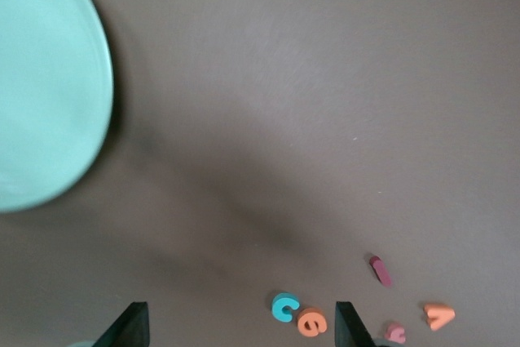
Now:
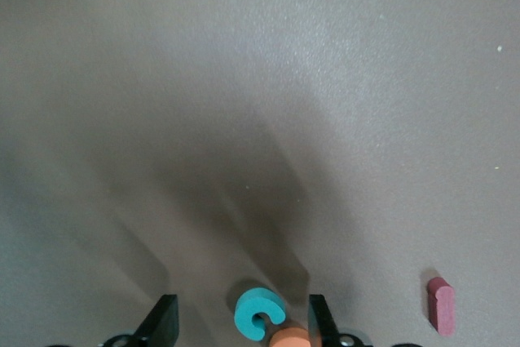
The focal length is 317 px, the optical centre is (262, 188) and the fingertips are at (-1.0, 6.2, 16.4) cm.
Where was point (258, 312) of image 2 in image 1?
[284, 306]
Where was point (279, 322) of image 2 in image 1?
[297, 307]
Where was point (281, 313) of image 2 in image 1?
[296, 303]
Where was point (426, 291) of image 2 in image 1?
[369, 264]
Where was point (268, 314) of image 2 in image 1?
[290, 306]
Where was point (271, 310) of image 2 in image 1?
[291, 303]
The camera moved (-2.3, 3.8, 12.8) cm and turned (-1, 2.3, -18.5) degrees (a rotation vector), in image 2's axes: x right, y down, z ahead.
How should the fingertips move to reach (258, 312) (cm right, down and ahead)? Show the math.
In image 1: (284, 306)
Lens distortion: small
Corrected for the turn = (284, 306) rotated by (1, -2.3, 18.5) degrees = (234, 299)
Disparity in x = 234 − 258 = -24 px
Pixels from centre = 234 − 262 = -28 px
Depth = (focal length × move right − pixels from centre × move ahead) / disparity = (317 × (-2.3) − (-28) × 12.8) / (-24) = (-729.1 − (-358.4)) / (-24) = -370.7 / (-24) = 15.4 cm
Right of the camera = (x − centre x) × depth / focal length = (258 − 262) × 15.4 / 317 = -0.2 cm
Down from the camera = (y − centre y) × depth / focal length = (312 − 188) × 15.4 / 317 = 6.0 cm
From the fingertips = (right, down, depth) − fingertips = (-0.2, 6.0, 15.4) − (-1.0, 6.2, 16.4) = (0.8, -0.2, -1.0) cm
Is that point where the fingertips would close? yes
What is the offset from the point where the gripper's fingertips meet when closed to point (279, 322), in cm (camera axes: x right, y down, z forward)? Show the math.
In image 1: (297, 307)
Lens distortion: small
Corrected for the turn = (297, 307) rotated by (1, -2.3, 18.5) degrees = (246, 304)
Disparity in x = 246 − 279 = -33 px
Pixels from centre = 246 − 262 = -16 px
Depth = (focal length × move right − pixels from centre × move ahead) / disparity = (317 × (-2.3) − (-16) × 12.8) / (-33) = (-729.1 − (-204.8)) / (-33) = -524.3 / (-33) = 15.9 cm
Right of the camera = (x − centre x) × depth / focal length = (279 − 262) × 15.9 / 317 = 0.9 cm
Down from the camera = (y − centre y) × depth / focal length = (322 − 188) × 15.9 / 317 = 6.7 cm
From the fingertips = (right, down, depth) − fingertips = (0.9, 6.7, 15.9) − (-1.0, 6.2, 16.4) = (1.9, 0.5, -0.5) cm
Is that point where the fingertips would close? yes
